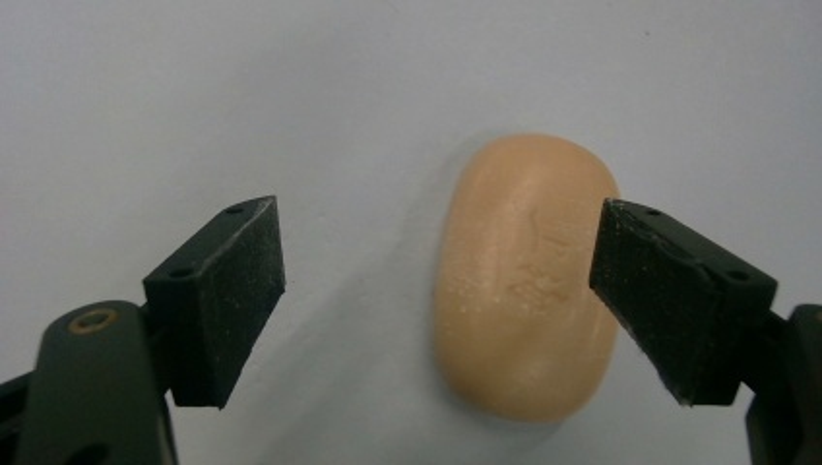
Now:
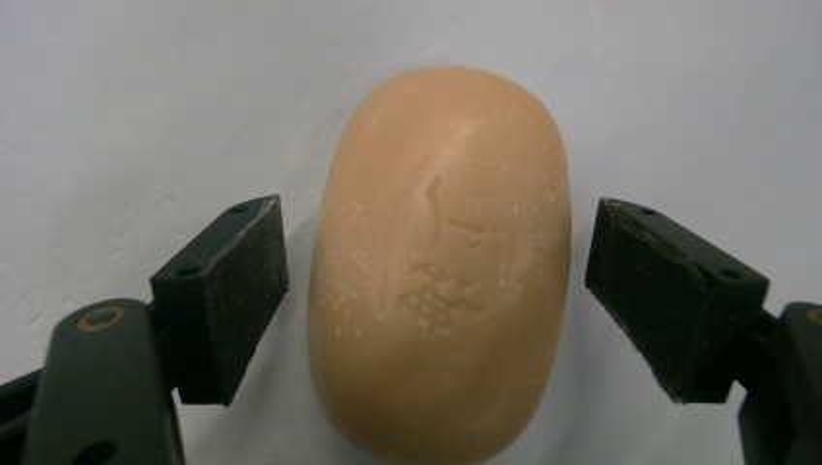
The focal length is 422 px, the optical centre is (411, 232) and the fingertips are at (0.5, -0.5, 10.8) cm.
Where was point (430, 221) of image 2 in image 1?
[531, 236]
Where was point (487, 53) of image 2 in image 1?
[558, 125]
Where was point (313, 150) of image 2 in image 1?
[430, 186]
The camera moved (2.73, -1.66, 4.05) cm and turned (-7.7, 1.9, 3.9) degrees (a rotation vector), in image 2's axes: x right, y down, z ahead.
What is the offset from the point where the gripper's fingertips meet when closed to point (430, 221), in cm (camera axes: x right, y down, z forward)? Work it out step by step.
Same point in image 1: (531, 236)
Lens distortion: small
Corrected for the turn = (531, 236) rotated by (7.7, -1.9, -3.9) degrees = (515, 172)
Shift in x = 515 - 430 = 85 px
Pixels from centre = 515 - 411 = 104 px
Depth = (focal length × move right - pixels from centre × move ahead) / shift = (422 × 2.73 - 104 × 4.05) / 85 = (1152.06 - 421.2) / 85 = 730.86 / 85 = 8.6 cm
Right of the camera = (x - centre x) × depth / focal length = (430 - 411) × 8.6 / 422 = 0.4 cm
Down from the camera = (y - centre y) × depth / focal length = (221 - 232) × 8.6 / 422 = -0.2 cm
Offset = (right, down, depth) - fingertips = (0.4, -0.2, 8.6) - (0.5, -0.5, 10.8) = (-0.1, 0.3, -2.2) cm
If I closed now, would that point be between the fingertips? yes
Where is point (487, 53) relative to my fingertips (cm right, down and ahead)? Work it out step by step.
Same point in image 1: (558, 125)
Lens distortion: small
Corrected for the turn = (558, 125) rotated by (7.7, -1.9, -3.9) degrees = (539, 54)
Shift in x = 539 - 487 = 52 px
Pixels from centre = 539 - 411 = 128 px
Depth = (focal length × move right - pixels from centre × move ahead) / shift = (422 × 2.73 - 128 × 4.05) / 52 = (1152.06 - 518.4) / 52 = 633.66 / 52 = 12.2 cm
Right of the camera = (x - centre x) × depth / focal length = (487 - 411) × 12.2 / 422 = 2.2 cm
Down from the camera = (y - centre y) × depth / focal length = (53 - 232) × 12.2 / 422 = -5.2 cm
Offset = (right, down, depth) - fingertips = (2.2, -5.2, 12.2) - (0.5, -0.5, 10.8) = (1.7, -4.7, 1.4) cm
If I closed now, would that point be between the fingertips? no
